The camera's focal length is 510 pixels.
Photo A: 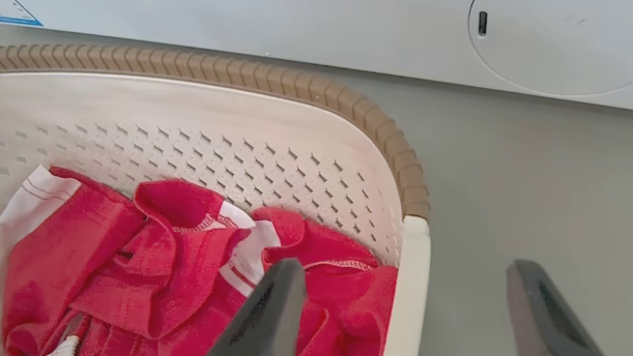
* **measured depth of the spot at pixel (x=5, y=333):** 30.5 centimeters.
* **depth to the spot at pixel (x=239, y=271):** 28.9 centimeters.
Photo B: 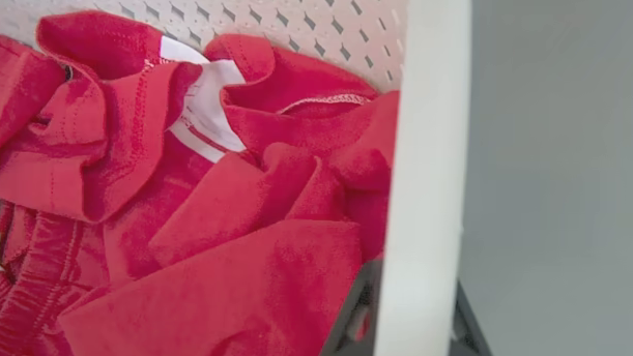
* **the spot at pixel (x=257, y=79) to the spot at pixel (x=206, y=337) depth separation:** 6.2 centimeters.
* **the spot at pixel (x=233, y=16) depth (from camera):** 22.1 centimeters.
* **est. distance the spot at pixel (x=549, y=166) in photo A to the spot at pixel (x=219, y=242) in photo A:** 18.8 centimeters.
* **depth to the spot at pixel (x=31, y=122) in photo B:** 22.7 centimeters.
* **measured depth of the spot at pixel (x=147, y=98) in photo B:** 21.3 centimeters.
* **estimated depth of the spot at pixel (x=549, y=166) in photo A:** 27.3 centimeters.
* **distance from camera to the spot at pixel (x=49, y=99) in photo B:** 22.7 centimeters.
